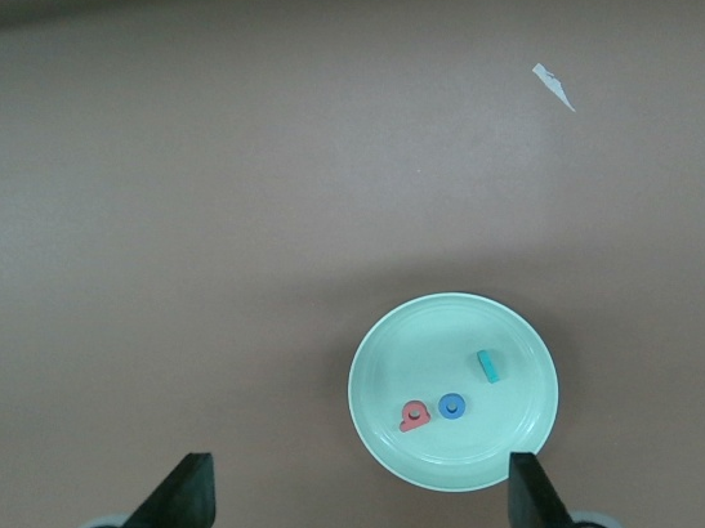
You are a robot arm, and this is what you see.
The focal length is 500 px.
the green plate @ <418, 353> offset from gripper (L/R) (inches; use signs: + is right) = +1.3
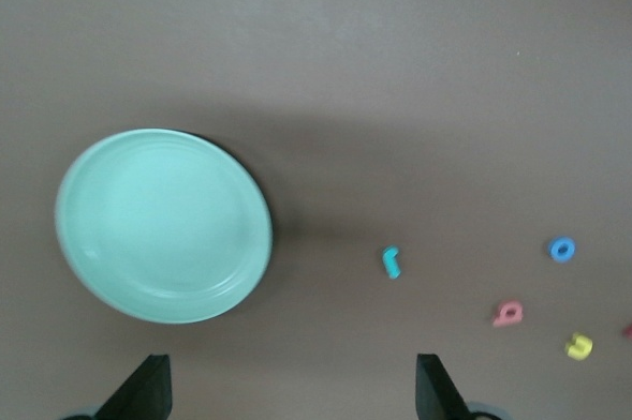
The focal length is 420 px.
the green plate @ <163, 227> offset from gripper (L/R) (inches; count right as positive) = -5.8
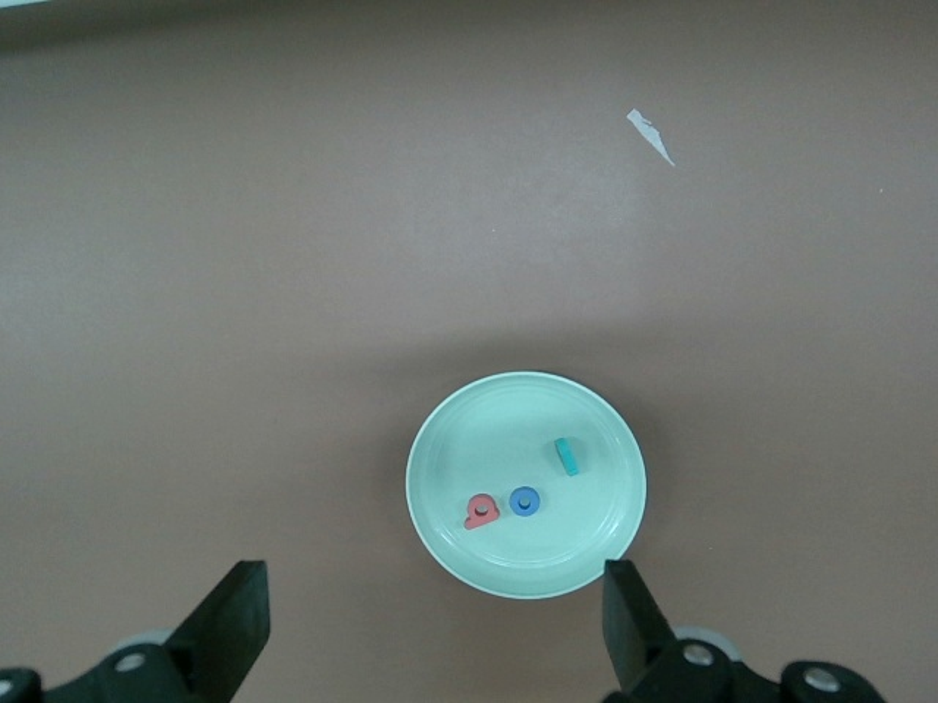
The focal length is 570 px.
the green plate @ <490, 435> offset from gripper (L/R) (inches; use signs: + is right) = +0.9
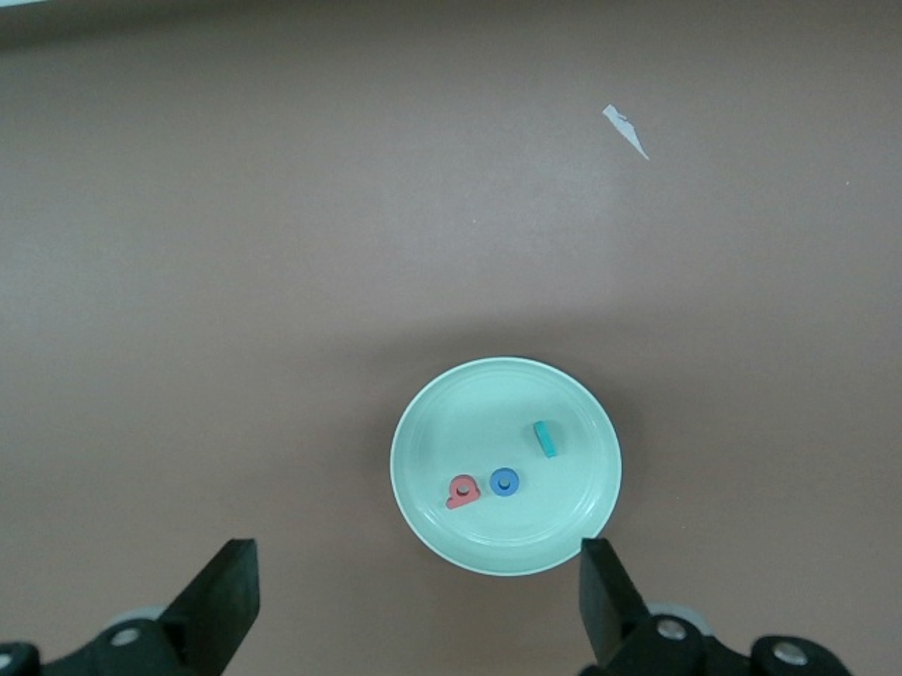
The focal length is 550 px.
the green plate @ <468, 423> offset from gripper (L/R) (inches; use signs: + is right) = +0.8
